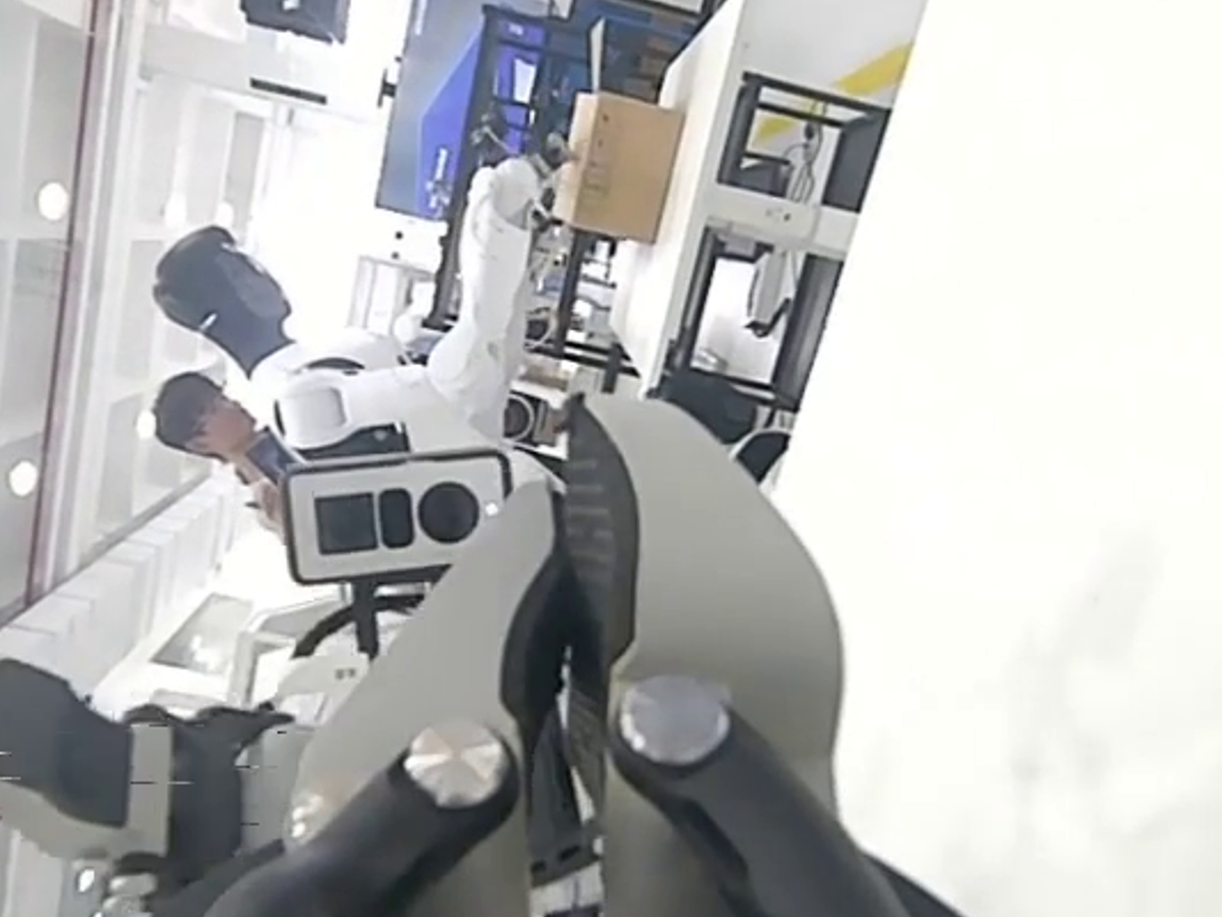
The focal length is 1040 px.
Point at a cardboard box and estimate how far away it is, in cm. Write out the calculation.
Pixel: (617, 179)
Opposite edges: (603, 235), (634, 99)
Apparent size = √((634 - 603)² + (235 - 99)²) = 139 px
True size ≈ 23.4 cm
Distance from the camera = focal length · true size / apparent size = 1040 · 23.4 / 139 = 175.1 cm
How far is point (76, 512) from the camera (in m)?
5.249
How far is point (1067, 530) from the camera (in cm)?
33.0
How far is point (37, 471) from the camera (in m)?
5.094
